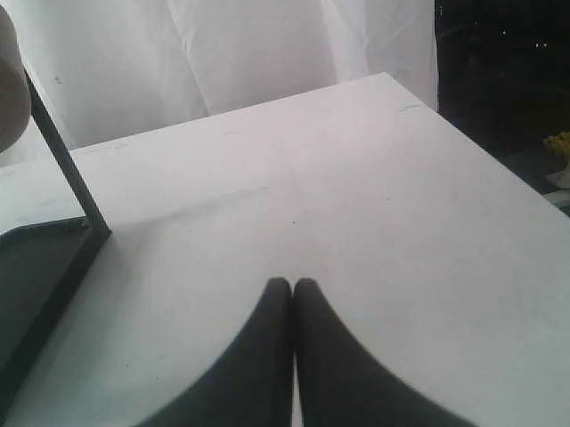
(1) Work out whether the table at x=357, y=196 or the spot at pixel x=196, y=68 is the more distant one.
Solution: The spot at pixel x=196, y=68.
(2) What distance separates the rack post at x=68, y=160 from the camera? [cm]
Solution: 42.3 cm.
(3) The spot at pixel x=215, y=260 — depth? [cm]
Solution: 42.9 cm.
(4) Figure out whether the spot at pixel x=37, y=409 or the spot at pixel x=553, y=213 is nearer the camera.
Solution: The spot at pixel x=37, y=409.
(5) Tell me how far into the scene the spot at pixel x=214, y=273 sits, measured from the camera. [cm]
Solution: 41.3 cm.
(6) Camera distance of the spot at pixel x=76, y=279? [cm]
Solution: 43.1 cm.
